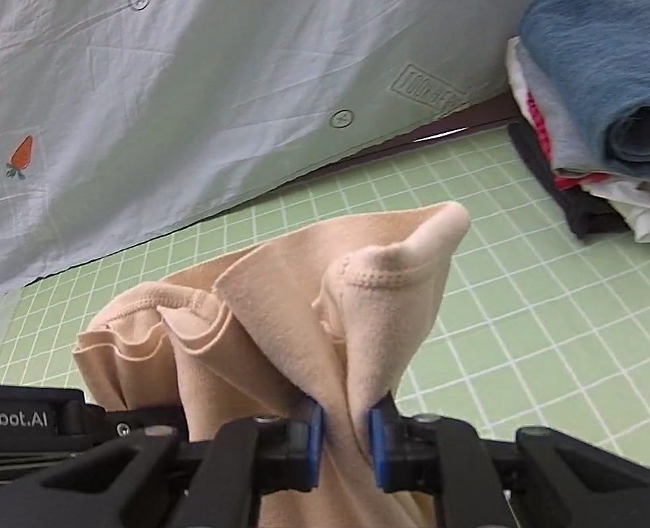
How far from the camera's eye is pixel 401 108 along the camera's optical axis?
0.588 m

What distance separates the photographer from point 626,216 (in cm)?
39.7

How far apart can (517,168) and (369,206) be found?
0.610 feet

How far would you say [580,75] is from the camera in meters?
0.356

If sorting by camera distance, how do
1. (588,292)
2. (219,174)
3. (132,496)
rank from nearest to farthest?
(132,496)
(588,292)
(219,174)

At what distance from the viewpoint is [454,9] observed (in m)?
0.510

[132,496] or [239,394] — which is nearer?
[132,496]

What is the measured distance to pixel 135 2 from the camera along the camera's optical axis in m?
0.499

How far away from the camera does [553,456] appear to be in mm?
75

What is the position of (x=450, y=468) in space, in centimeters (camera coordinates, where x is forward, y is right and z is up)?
(7.5, 2.0, -3.3)

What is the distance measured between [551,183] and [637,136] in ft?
0.486

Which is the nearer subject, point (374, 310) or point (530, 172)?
point (374, 310)

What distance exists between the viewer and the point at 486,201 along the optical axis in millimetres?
527

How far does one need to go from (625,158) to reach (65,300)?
65.2cm

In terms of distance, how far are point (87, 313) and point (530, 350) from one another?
495 mm

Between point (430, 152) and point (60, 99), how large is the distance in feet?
1.622

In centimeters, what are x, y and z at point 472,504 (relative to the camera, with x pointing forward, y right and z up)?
(6.2, 2.0, -3.4)

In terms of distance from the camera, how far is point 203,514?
0.061 metres

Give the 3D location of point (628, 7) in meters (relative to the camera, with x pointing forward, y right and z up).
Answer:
(0.391, 0.302, 0.263)

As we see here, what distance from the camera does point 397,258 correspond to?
0.107m

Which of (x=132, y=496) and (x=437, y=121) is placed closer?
(x=132, y=496)

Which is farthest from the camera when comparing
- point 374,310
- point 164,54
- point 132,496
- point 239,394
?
point 164,54

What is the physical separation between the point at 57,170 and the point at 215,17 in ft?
0.979
